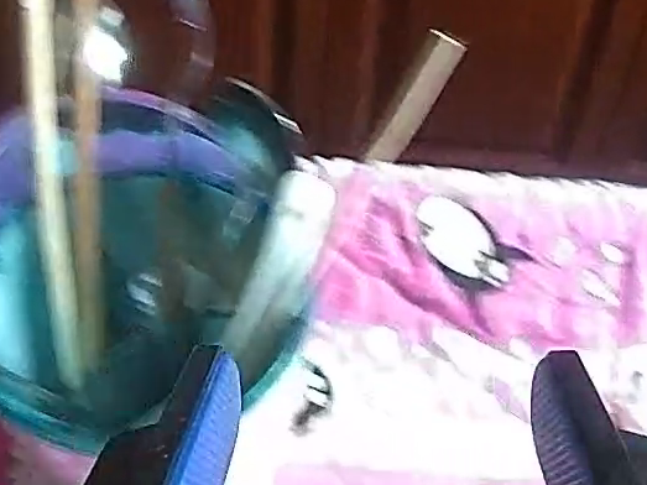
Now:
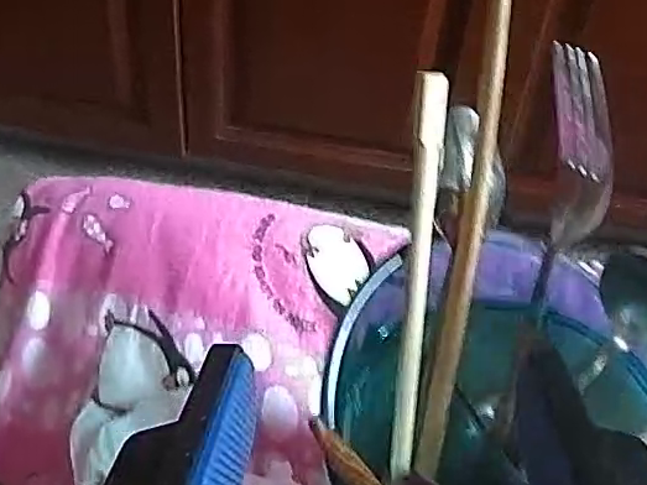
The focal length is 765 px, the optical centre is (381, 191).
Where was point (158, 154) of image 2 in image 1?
hidden
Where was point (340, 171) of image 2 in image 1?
hidden
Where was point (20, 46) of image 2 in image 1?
out of view
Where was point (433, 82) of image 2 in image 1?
out of view
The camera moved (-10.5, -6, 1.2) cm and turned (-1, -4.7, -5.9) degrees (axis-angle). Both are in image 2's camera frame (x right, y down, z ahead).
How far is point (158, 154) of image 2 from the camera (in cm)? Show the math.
In image 1: hidden, so can't triangulate
Depth: about 110.3 cm
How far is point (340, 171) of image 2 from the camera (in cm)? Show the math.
In image 1: hidden, so can't triangulate
Depth: about 108.9 cm
